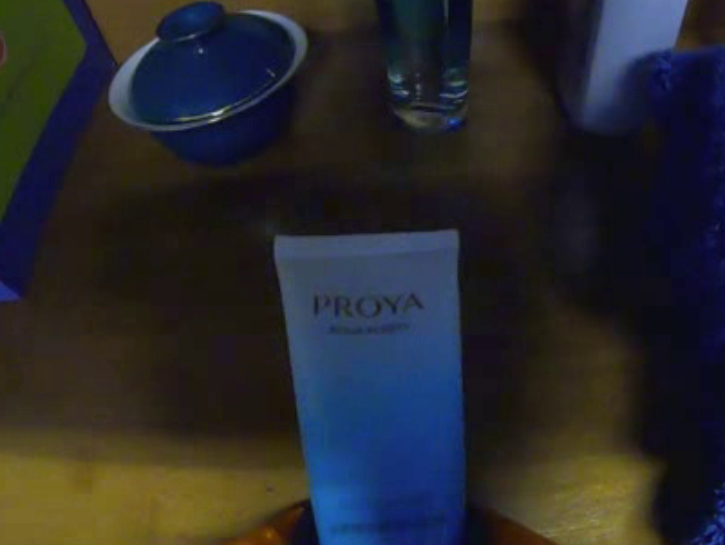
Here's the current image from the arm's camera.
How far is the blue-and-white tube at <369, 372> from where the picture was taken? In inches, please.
4.4 in
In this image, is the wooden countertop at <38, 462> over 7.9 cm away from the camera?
yes
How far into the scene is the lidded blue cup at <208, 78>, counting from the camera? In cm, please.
21.0 cm
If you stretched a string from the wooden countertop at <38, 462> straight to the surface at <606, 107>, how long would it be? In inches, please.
10.2 in
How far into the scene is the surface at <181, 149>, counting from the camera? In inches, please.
9.0 in
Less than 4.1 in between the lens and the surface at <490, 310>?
no
